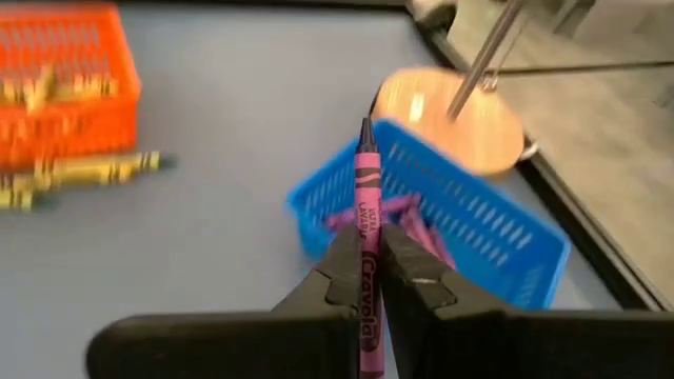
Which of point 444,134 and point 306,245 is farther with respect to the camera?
point 444,134

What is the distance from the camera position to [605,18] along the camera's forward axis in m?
2.680

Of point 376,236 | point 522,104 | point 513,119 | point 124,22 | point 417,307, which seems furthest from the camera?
point 522,104

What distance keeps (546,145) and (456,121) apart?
71.17 inches

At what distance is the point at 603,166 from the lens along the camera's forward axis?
5.877 ft

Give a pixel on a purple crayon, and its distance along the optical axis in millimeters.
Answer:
[367,200], 101 millimeters

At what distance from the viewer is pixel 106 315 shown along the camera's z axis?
19.3 centimetres

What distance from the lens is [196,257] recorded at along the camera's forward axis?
224mm

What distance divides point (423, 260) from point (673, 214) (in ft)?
7.432

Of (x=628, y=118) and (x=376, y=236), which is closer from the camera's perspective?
(x=376, y=236)

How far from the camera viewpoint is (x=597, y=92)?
228.1cm

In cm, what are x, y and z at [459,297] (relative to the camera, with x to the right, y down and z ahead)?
(2.3, 2.0, 6.4)

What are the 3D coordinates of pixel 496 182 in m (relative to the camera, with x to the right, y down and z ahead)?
(0.149, -0.006, 0.318)

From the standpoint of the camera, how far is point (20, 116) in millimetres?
203

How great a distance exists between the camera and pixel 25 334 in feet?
0.594

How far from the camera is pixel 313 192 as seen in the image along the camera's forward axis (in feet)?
0.704

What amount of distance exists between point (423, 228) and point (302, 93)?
7.19 inches

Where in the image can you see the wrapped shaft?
(368, 262)

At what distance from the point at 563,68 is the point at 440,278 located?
294.1 centimetres
